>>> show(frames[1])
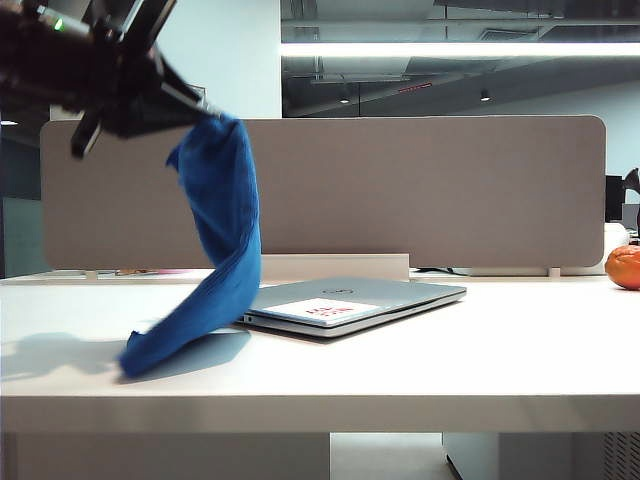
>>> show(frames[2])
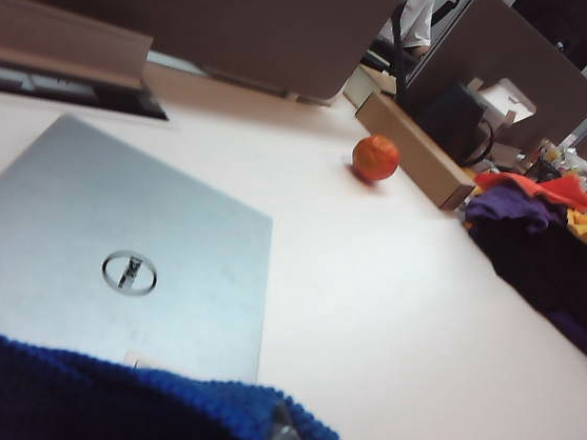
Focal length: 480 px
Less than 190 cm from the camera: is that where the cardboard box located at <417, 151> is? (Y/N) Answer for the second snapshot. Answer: Y.
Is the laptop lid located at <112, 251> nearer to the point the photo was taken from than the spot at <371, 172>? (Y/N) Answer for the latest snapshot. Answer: Y.
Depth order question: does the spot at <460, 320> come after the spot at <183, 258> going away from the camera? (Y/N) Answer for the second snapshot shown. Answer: Y.
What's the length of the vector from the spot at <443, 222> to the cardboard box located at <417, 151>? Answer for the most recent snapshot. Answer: 16.4 cm.
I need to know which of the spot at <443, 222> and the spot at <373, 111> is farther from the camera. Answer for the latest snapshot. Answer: The spot at <373, 111>.
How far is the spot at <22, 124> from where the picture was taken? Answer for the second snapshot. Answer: 45.9 cm.
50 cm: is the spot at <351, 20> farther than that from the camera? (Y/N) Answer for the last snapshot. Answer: Y.
